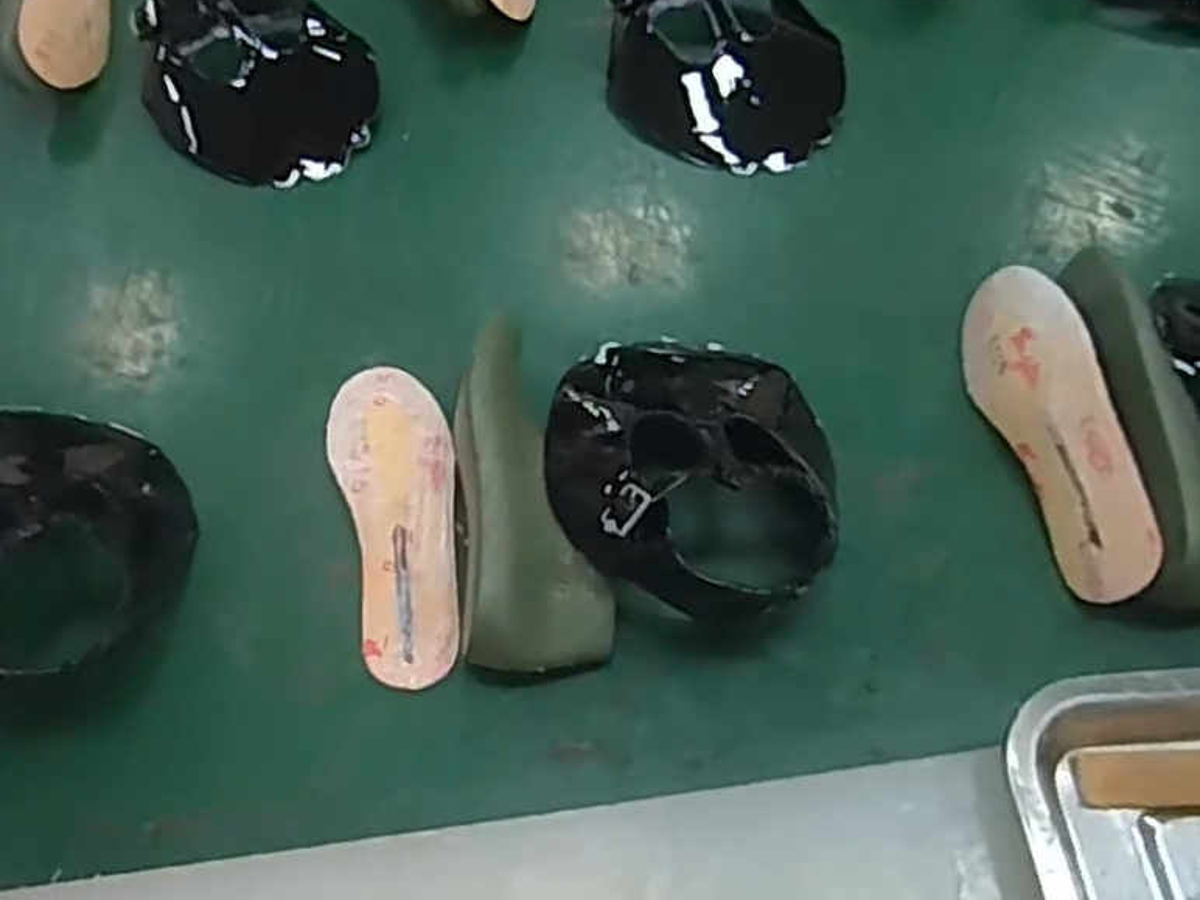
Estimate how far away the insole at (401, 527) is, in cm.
53.5
